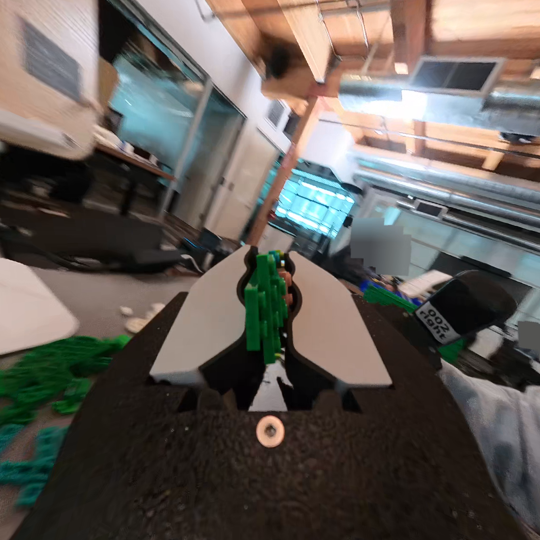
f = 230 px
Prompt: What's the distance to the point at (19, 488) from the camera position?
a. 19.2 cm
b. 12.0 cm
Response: b. 12.0 cm

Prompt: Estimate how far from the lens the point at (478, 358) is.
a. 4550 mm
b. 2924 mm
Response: a. 4550 mm

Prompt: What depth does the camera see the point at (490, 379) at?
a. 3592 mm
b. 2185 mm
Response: a. 3592 mm

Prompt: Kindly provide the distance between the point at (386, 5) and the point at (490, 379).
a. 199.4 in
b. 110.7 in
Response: a. 199.4 in

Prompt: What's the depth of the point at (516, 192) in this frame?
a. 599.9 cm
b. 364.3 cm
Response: b. 364.3 cm

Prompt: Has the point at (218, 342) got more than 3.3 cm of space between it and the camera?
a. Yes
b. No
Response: a. Yes

